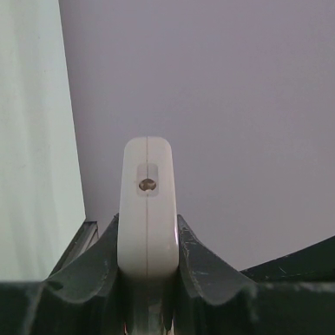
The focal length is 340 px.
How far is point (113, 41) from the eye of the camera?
2.289ft

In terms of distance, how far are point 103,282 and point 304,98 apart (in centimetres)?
71.9

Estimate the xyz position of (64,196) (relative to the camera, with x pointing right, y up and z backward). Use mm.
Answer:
(-176, -50, -572)

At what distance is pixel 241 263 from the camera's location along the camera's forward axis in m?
0.79

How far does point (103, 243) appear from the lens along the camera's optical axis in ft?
0.37

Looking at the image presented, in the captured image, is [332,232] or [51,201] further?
[332,232]

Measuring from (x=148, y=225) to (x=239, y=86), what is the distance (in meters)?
0.66

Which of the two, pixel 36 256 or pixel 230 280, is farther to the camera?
pixel 36 256

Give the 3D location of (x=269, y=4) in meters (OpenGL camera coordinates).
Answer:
(0.203, 0.326, -0.681)

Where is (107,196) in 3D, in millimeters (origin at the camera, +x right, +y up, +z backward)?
(-137, -66, -765)

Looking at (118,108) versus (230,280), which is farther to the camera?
(118,108)

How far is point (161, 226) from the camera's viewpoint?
95 millimetres

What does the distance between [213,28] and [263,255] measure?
19.91 inches

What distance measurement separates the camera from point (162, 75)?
0.71 m

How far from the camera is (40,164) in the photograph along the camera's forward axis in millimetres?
470

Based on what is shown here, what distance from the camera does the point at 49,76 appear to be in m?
0.53

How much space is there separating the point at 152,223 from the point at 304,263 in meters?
0.13

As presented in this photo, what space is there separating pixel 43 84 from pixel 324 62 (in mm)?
549

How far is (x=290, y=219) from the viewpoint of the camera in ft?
2.51

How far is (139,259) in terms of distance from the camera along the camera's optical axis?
90 millimetres

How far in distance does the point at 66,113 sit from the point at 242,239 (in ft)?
1.54

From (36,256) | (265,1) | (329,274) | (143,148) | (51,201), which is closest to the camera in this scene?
(143,148)

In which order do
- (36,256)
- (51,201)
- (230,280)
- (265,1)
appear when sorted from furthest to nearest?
(265,1) > (51,201) > (36,256) > (230,280)
